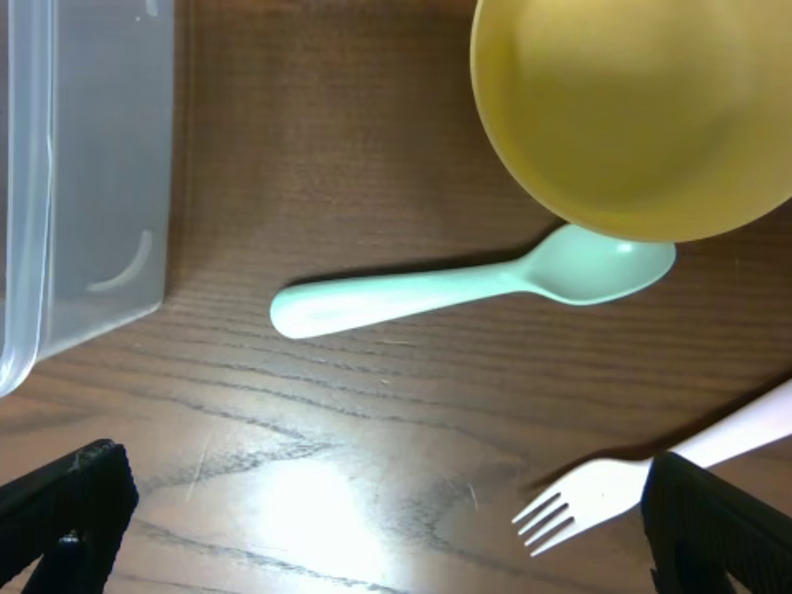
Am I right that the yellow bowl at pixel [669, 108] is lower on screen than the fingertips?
No
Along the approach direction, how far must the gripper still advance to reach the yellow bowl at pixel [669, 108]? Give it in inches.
Around 5.7 in
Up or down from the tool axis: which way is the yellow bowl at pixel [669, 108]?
Up
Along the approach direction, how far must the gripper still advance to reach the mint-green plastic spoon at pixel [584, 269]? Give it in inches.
Around 4.8 in
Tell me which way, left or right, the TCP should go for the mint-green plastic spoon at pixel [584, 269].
Right
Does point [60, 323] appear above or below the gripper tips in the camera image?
Above
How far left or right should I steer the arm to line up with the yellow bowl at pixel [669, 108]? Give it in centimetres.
Right: 11.0 cm
